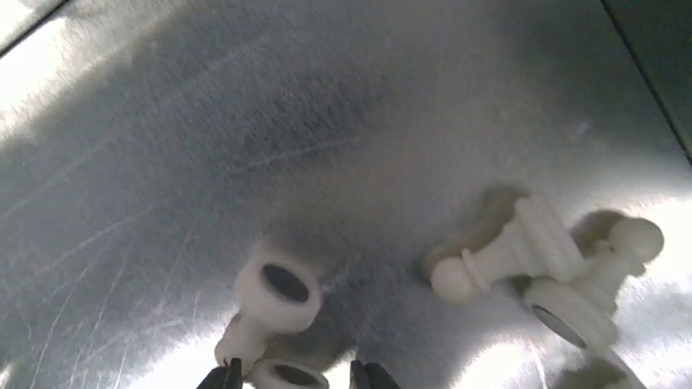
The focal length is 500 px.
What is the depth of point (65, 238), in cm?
10.0
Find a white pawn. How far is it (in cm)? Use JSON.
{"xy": [533, 245], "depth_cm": 8.3}
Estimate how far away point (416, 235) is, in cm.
9.4
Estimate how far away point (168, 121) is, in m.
0.09
